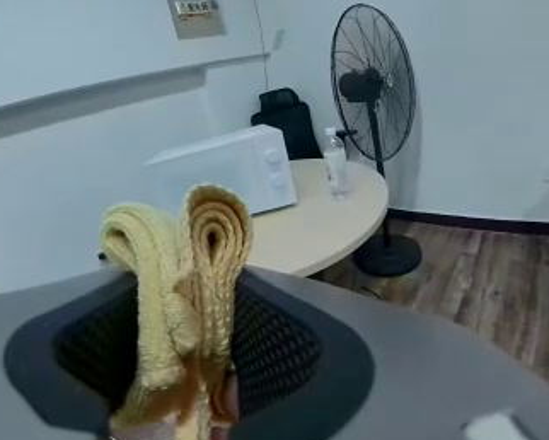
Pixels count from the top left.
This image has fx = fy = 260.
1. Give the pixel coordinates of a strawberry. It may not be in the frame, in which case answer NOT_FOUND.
NOT_FOUND
